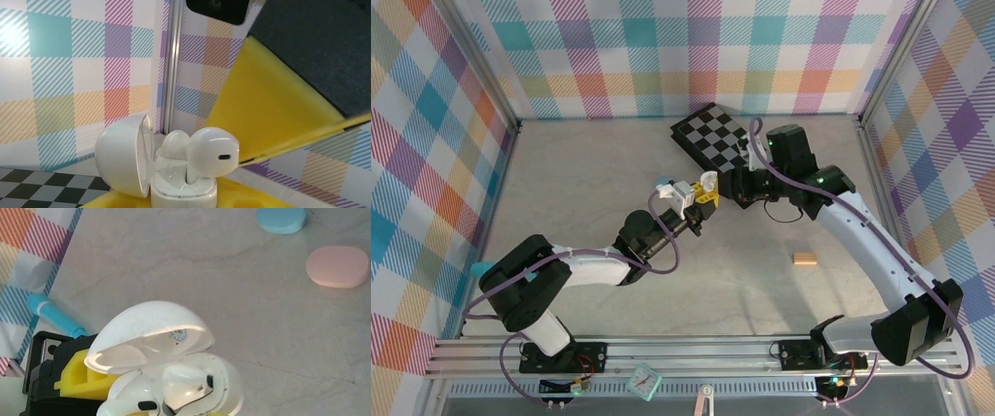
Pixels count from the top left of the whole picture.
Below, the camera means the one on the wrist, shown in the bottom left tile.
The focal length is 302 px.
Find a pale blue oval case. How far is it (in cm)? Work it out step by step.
Position in the image: (282, 213)
Endpoints: (256, 215), (307, 215)
Size in the image = 307 − 256 = 51 px
Physical size ≈ 6.0 cm
Distance = focal length × physical size / size in the image = 302 × 6.0 / 51 = 35.5 cm
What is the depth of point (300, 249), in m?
0.358
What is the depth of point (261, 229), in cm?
39.6
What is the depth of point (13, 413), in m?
0.147
